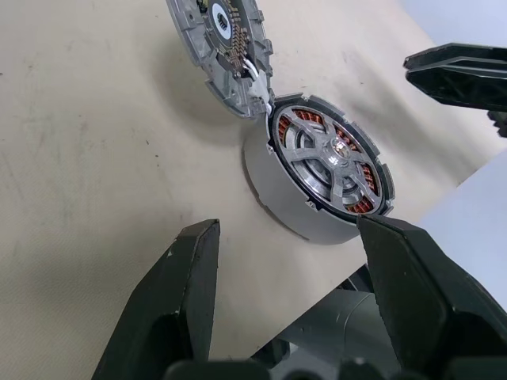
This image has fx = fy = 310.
Looking at the spot at pixel (26, 105) and the spot at pixel (375, 123), the one further back is the spot at pixel (375, 123).
In the real scene, the motor housing at pixel (273, 194) and the spot at pixel (115, 252) are separated by 7.8 centimetres, point to point.
Out of the spot at pixel (235, 341) and the spot at pixel (288, 151), the one further from the camera is the spot at pixel (288, 151).
The distance between the lens and the motor housing at pixel (273, 194) is 15.8 centimetres.
